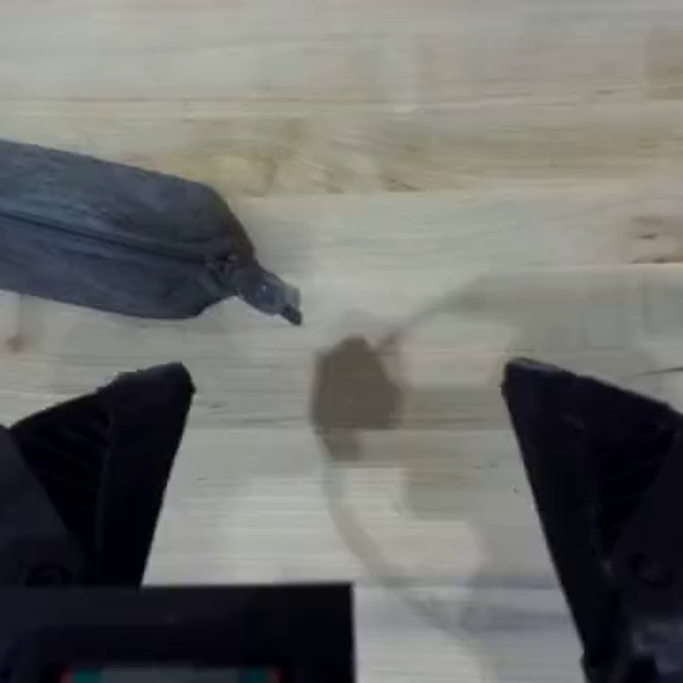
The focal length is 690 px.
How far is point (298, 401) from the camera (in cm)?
40.2
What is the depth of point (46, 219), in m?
0.325
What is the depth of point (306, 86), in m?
0.408
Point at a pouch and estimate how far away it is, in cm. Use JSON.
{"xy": [50, 224], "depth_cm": 32.6}
